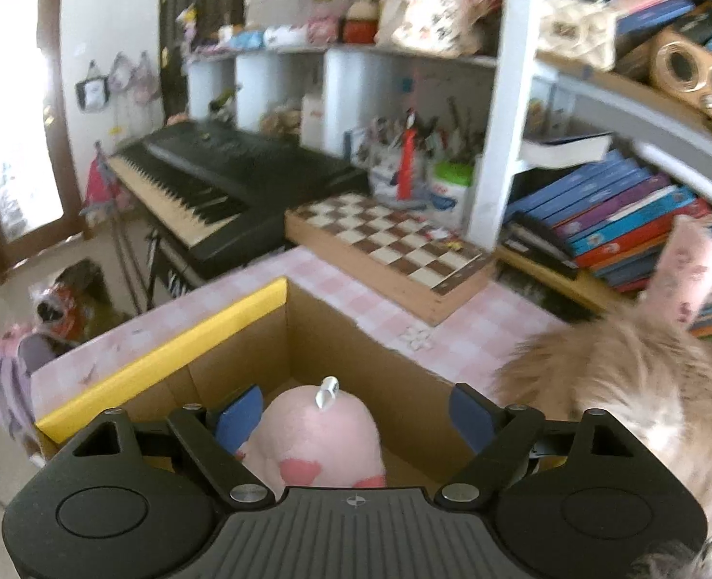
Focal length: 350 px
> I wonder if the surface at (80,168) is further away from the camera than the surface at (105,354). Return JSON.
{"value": true}
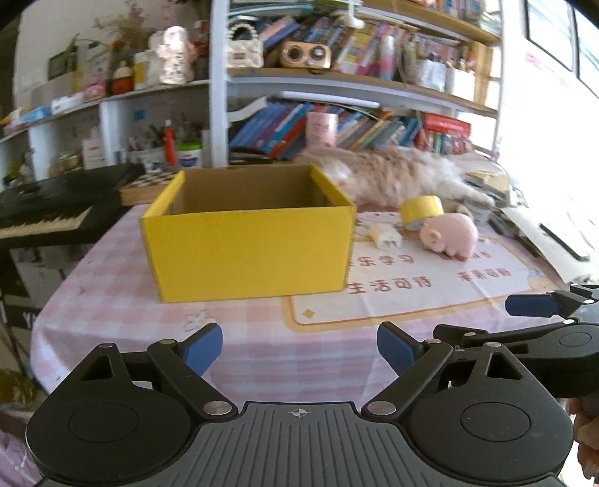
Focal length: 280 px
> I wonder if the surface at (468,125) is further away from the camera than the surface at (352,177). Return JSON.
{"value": true}
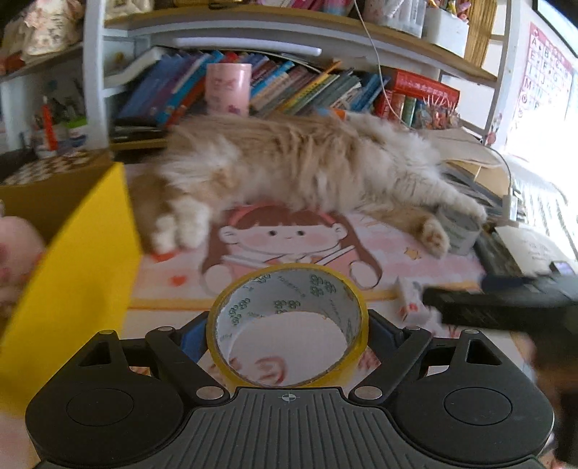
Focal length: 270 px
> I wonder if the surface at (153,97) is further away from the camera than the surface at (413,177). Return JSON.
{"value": true}
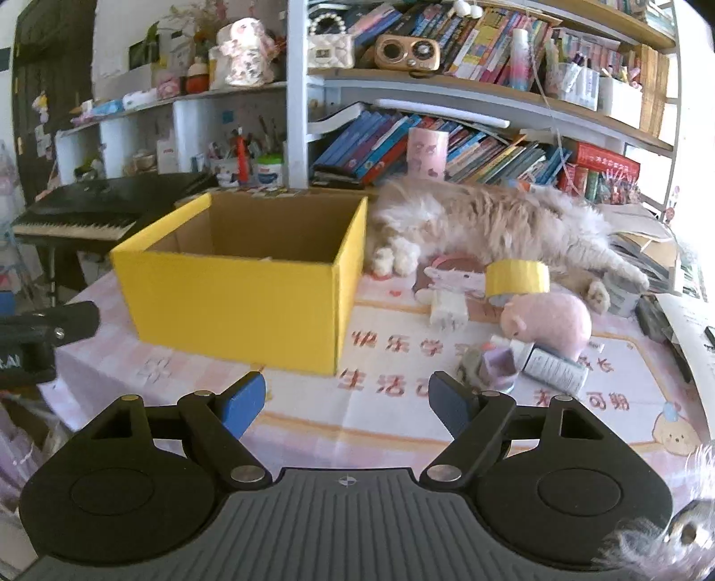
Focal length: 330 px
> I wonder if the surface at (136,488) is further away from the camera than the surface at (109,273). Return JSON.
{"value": false}
